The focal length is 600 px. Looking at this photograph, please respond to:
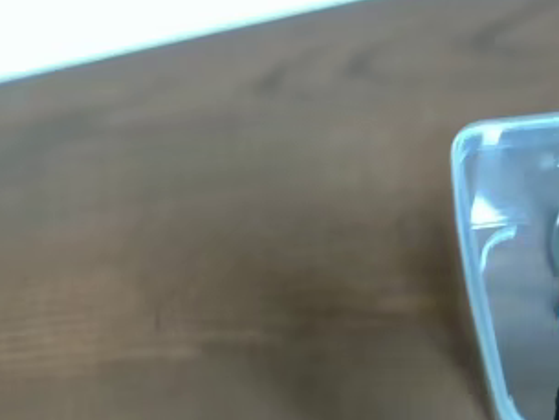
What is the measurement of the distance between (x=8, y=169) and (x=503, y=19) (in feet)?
1.61

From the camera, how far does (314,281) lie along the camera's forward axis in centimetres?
44.1

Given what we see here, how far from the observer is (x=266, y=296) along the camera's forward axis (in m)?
0.44

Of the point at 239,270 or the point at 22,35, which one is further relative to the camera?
the point at 22,35

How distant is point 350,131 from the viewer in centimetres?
51.3

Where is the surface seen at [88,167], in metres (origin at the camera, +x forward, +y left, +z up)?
(0.548, 0.177, 0.039)

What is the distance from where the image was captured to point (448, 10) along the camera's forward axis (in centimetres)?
57.6

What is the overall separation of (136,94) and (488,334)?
1.394 ft

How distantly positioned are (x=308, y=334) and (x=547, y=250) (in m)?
0.18

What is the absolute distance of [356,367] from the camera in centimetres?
40.0

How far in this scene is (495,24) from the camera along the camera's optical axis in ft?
1.81

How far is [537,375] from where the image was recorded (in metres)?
0.38

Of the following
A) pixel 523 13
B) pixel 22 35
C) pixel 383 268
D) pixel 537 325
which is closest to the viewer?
pixel 537 325

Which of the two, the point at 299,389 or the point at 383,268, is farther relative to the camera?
the point at 383,268

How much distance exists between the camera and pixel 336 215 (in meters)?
0.47

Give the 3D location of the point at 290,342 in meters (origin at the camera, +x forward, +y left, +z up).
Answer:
(0.418, -0.007, -0.092)

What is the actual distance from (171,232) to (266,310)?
0.11m

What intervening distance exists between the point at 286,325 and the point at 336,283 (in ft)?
0.16

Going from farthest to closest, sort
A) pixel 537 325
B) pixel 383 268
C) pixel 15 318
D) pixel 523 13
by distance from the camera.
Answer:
1. pixel 523 13
2. pixel 15 318
3. pixel 383 268
4. pixel 537 325

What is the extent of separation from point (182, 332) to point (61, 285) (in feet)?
0.39

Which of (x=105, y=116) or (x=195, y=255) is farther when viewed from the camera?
(x=105, y=116)

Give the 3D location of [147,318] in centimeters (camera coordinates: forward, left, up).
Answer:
(44.8, 10.0, -8.1)

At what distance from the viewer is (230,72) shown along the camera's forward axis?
0.58m
